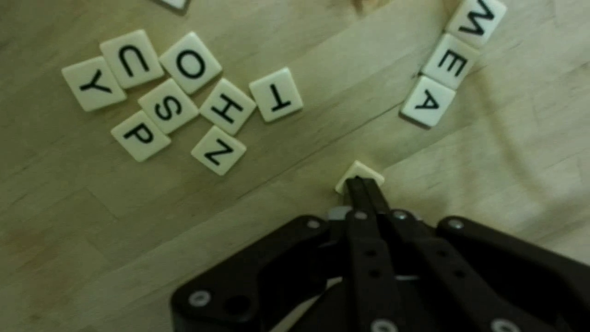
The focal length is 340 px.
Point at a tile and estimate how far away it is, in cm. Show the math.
Location: (273, 89)
Edge pixels: (268, 75), (285, 115)
Apparent span = sqrt((285 - 268)^2 + (115 - 75)^2) = 43 px
True span ≈ 1.9 cm
Depth = focal length * true span / apparent span = 340 * 1.9 / 43 = 15.0 cm
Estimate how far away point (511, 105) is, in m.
0.163
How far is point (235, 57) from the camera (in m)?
0.142
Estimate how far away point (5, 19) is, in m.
0.129
